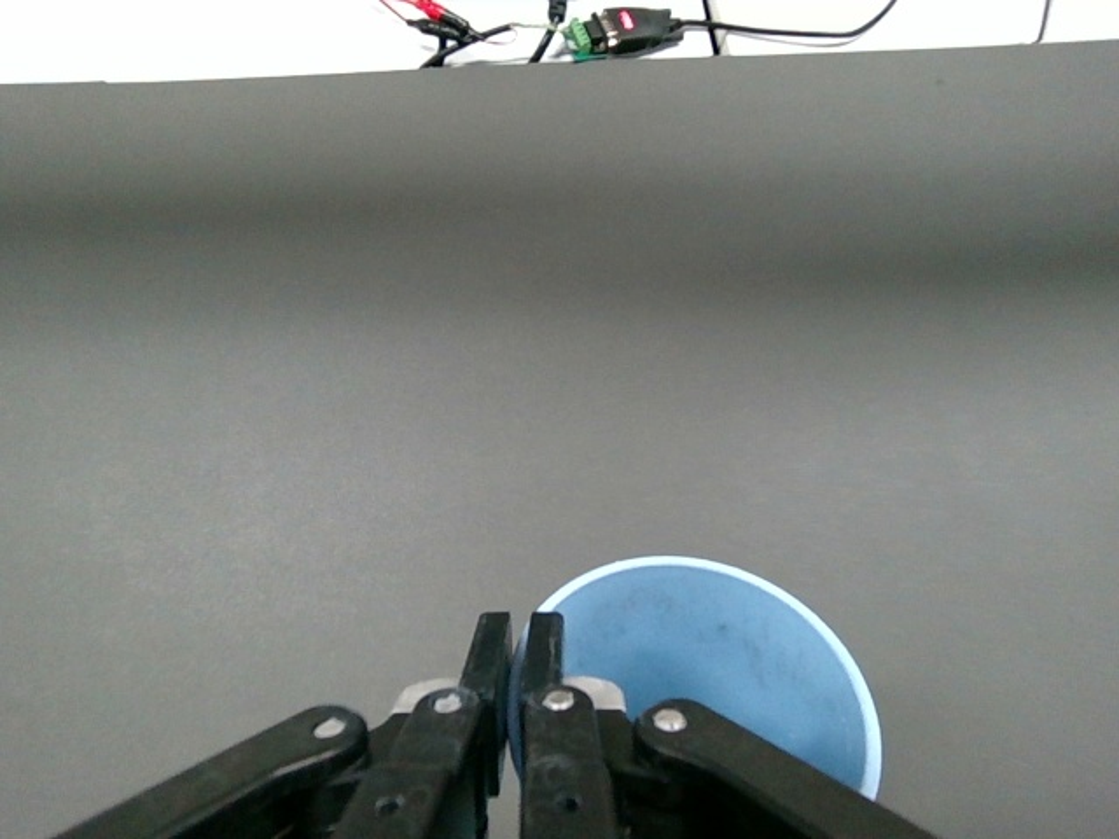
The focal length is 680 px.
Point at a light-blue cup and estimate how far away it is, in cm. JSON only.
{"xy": [674, 628], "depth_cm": 17.9}
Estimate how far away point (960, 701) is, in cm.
34.4
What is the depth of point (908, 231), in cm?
44.2
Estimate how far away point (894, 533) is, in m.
0.373
